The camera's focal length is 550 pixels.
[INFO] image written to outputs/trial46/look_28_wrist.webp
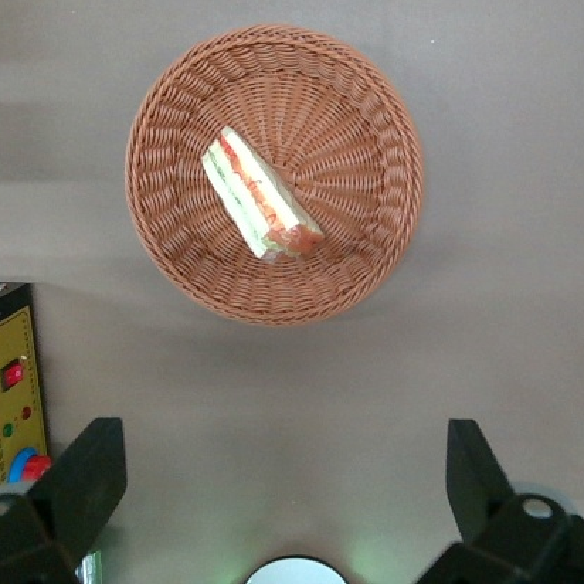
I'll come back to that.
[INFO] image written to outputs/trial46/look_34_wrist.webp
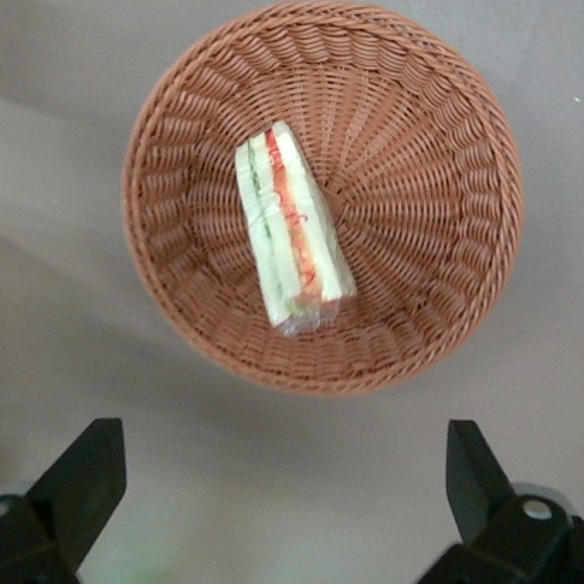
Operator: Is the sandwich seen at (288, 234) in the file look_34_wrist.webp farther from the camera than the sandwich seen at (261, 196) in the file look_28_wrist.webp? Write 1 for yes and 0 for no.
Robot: 0
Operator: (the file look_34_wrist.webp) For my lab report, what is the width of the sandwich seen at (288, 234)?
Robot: 6 cm
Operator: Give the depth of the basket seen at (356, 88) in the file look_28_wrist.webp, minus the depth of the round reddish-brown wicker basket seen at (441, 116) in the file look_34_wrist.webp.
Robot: 13 cm
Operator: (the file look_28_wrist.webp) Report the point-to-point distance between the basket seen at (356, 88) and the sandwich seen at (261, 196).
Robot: 15 cm
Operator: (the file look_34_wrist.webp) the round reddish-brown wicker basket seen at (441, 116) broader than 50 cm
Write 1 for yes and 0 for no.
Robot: 0
